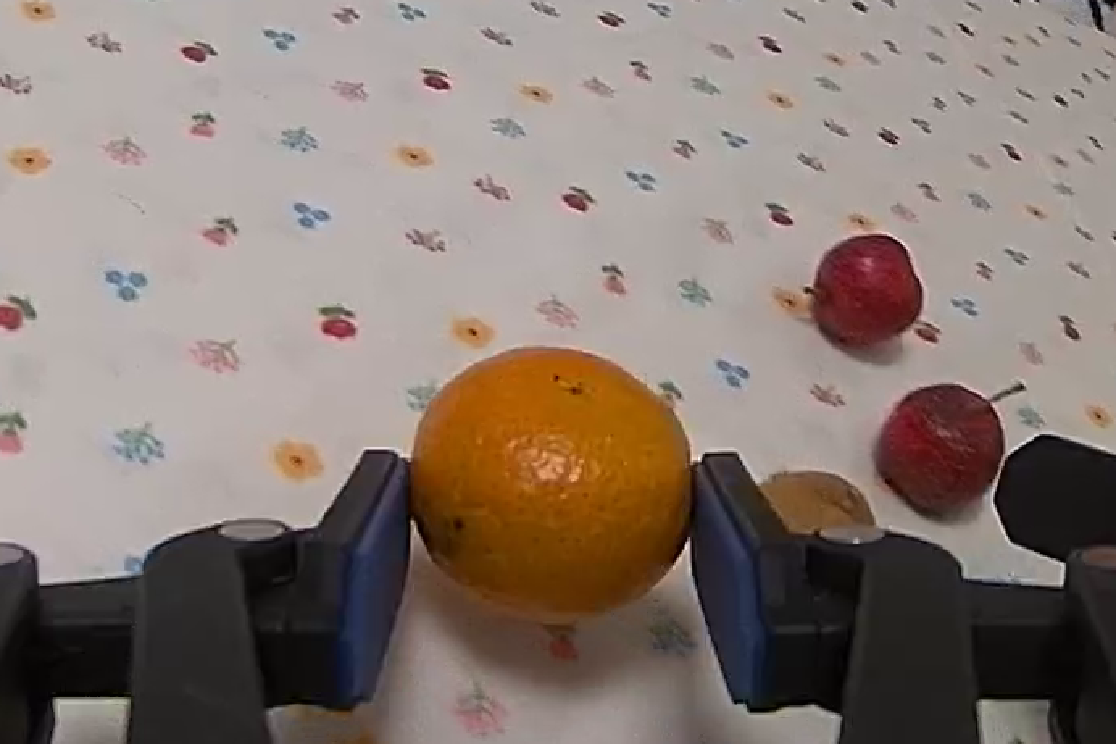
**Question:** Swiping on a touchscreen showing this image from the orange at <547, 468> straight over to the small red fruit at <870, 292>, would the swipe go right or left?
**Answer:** right

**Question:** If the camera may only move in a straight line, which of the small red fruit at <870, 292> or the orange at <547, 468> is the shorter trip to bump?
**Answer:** the orange

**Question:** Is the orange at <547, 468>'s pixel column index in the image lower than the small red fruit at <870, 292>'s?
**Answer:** yes

